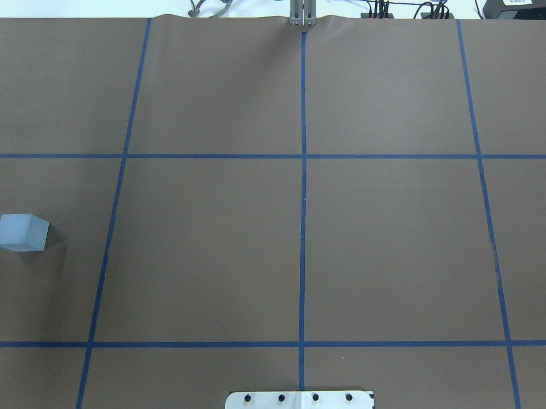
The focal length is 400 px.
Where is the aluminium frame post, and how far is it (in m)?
(302, 13), 0.986 m
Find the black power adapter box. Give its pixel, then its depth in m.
(493, 9), 1.141 m
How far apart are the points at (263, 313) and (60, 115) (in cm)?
66.6
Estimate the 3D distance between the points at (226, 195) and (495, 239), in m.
0.580
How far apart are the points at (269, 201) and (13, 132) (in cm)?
61.2
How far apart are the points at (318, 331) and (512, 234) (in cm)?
45.8
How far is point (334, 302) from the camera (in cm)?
78.8
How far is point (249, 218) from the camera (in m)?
0.850
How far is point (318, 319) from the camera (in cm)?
77.6
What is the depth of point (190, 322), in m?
0.770
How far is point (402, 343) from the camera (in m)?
0.761
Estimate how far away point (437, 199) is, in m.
0.868
